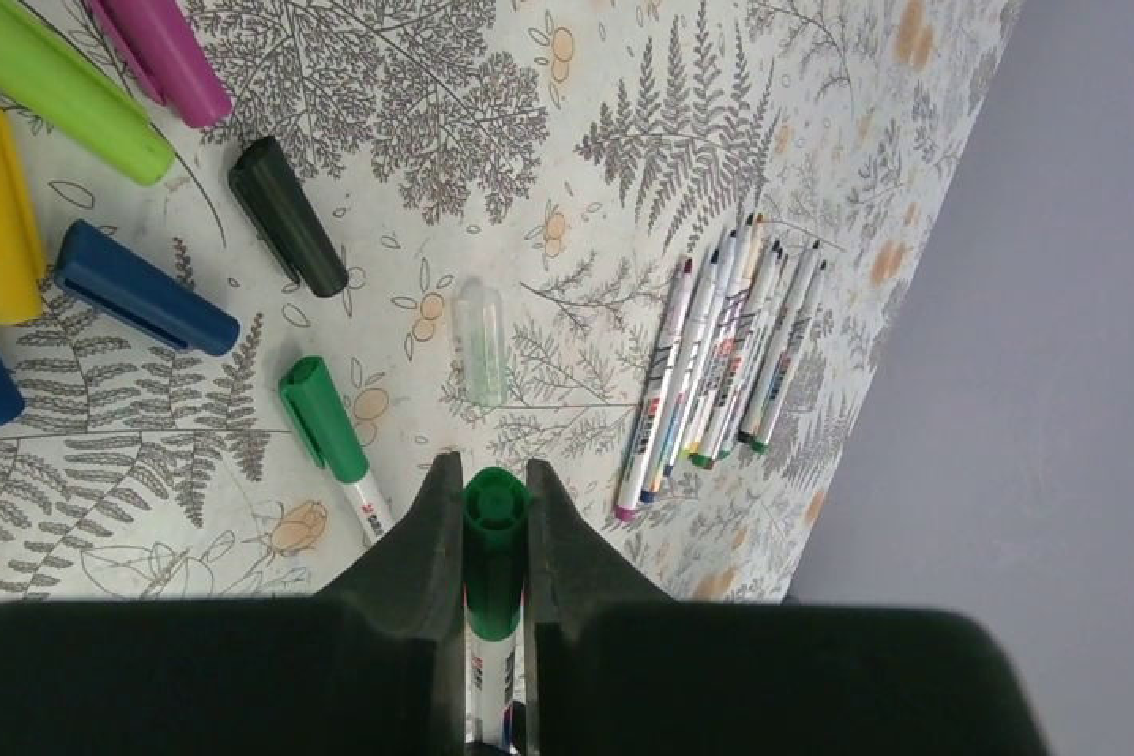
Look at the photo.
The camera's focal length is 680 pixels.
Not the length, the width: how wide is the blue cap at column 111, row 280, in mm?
14mm.
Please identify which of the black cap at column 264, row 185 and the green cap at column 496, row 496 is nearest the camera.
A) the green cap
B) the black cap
A)
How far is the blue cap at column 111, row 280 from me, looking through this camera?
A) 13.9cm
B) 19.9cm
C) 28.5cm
A)
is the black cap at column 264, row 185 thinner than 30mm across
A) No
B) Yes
B)
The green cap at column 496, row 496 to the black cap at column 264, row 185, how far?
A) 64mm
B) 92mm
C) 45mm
B)
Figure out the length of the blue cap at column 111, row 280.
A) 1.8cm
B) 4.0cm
B)
